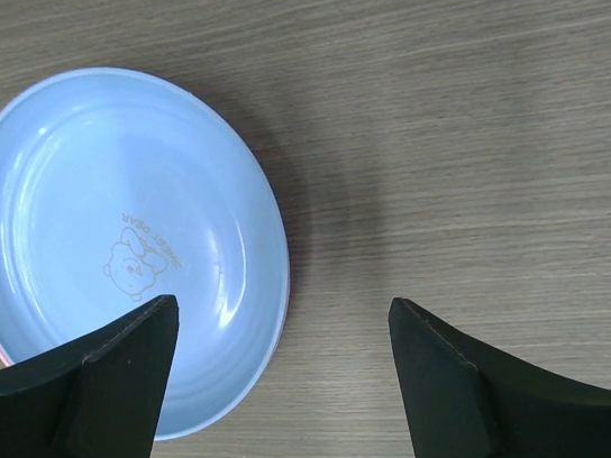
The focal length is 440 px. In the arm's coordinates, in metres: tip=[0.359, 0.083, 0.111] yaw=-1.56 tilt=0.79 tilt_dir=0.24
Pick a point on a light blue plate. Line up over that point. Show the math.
Light blue plate: at (114, 197)
Going straight down, the gripper lands at: (323, 267)
Error right in the picture ~ -0.118 m
Error up in the picture ~ 0.038 m
Picture right, in the arm's axes = (cos(yaw), sin(yaw)) = (cos(-1.56), sin(-1.56)) = (0.011, -1.000)
Picture up, in the arm's axes = (-sin(yaw), cos(yaw)) = (1.000, 0.011)
Move = error right * picture right + error up * picture up = -0.118 * (0.011, -1.000) + 0.038 * (1.000, 0.011) = (0.037, 0.118) m
Goal = tip + move = (0.359, 0.083) + (0.037, 0.118) = (0.396, 0.201) m
Length of the move = sqrt(0.037**2 + 0.118**2) = 0.124 m
Lined up before moving (within 0.02 m)? 0.124 >= 0.02, so no
